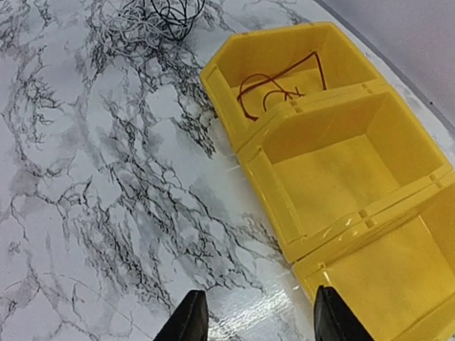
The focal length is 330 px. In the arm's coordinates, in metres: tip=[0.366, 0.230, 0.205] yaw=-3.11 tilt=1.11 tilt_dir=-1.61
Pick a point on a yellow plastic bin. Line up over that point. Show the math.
Yellow plastic bin: pixel (265, 68)
Where the gripper would land: (229, 335)
Error right in the picture ~ 0.035 m
Error up in the picture ~ 0.302 m
Picture right, in the arm's axes = (cos(yaw), sin(yaw)) = (cos(-3.11), sin(-3.11)) = (-1.000, -0.032)
Picture up, in the arm's axes = (-sin(yaw), cos(yaw)) = (0.032, -1.000)
Move = error right * picture right + error up * picture up = 0.035 * (-1.000, -0.032) + 0.302 * (0.032, -1.000) = (-0.025, -0.303) m
Target = tip + move = (0.366, 0.230) + (-0.025, -0.303) = (0.341, -0.073) m
Length of the move = sqrt((-0.025)**2 + (-0.303)**2) = 0.304 m
Lined up to begin with (within 0.02 m)? 0.304 >= 0.02, so no
